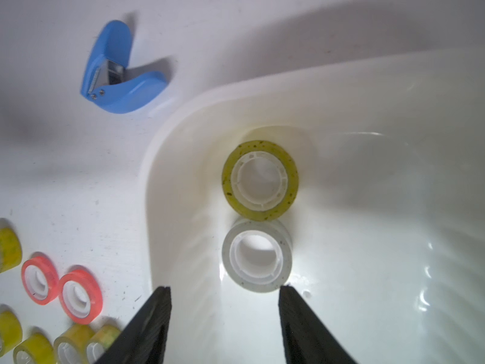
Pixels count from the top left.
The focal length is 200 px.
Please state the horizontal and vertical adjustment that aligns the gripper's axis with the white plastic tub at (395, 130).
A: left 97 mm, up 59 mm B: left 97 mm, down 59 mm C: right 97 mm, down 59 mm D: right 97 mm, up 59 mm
D
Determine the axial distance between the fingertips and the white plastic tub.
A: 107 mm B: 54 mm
B
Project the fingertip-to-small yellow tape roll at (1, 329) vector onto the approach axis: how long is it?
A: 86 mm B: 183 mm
A
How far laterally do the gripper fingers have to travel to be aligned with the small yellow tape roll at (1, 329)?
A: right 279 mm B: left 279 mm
B
